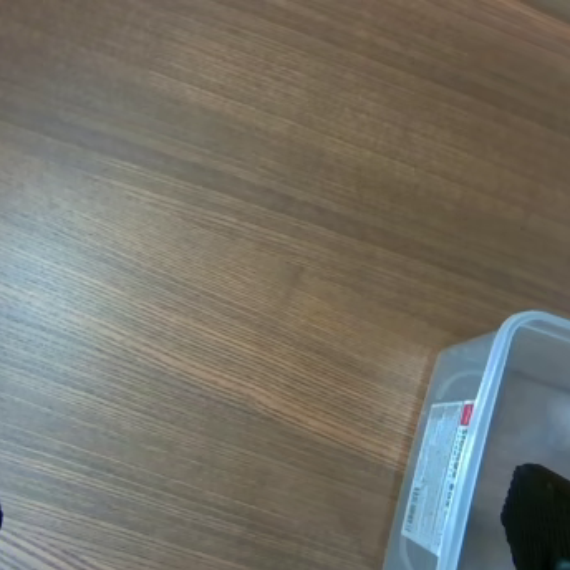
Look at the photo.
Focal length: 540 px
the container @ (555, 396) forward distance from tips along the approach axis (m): 0.237
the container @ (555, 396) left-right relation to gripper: right
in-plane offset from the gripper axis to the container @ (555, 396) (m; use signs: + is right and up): 0.210, -0.154
